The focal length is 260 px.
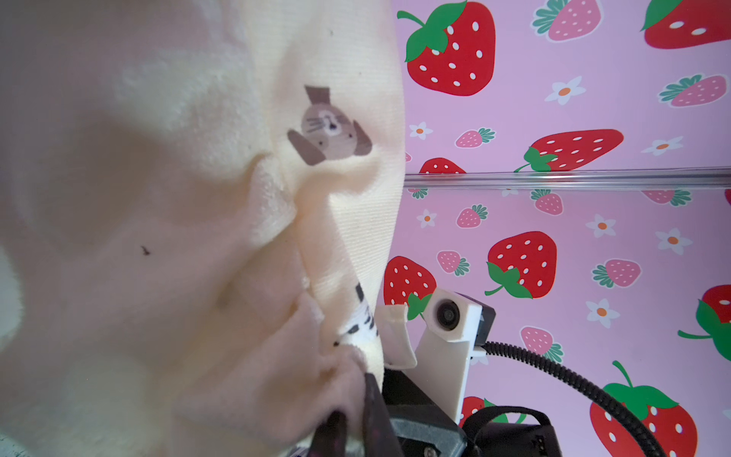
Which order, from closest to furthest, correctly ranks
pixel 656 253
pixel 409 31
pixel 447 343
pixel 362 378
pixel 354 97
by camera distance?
pixel 362 378, pixel 354 97, pixel 447 343, pixel 409 31, pixel 656 253

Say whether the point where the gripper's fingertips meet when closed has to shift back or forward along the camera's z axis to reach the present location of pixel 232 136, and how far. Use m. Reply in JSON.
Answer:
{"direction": "back", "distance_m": 0.018}

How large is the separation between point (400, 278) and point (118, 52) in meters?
0.769

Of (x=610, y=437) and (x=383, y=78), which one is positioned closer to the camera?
(x=383, y=78)

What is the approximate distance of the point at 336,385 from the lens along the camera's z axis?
0.258ft

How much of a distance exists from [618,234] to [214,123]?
0.895 meters

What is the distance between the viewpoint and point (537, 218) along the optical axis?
27.99 inches

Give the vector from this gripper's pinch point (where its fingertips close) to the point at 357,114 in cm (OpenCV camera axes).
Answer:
(-0.1, -10.1, 1.9)

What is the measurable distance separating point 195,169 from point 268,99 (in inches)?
1.21

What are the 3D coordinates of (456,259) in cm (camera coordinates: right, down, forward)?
(28.7, 6.9, 75.1)

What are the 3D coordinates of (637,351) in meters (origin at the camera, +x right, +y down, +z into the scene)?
(0.620, 0.241, 0.564)

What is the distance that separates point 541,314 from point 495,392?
215 millimetres

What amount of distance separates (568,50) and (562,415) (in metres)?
0.695

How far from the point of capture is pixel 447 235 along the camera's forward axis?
0.780 meters

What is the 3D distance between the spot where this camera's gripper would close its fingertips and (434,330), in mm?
78

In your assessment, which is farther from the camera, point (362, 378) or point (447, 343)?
point (447, 343)

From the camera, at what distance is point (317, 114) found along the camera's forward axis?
0.331ft

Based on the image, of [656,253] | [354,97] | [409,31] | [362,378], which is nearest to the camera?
[362,378]

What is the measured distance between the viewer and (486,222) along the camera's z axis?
2.473 ft

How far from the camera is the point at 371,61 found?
115mm

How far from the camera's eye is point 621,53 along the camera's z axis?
41.4cm

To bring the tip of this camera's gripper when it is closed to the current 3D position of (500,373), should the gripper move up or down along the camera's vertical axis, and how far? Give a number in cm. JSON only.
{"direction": "down", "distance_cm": 27.1}

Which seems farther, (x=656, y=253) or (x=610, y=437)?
(x=656, y=253)

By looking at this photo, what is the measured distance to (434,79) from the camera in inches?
20.91

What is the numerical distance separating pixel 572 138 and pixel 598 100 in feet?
0.342

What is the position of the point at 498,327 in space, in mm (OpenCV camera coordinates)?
(366, 226, 667)

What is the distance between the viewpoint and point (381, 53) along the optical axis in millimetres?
119
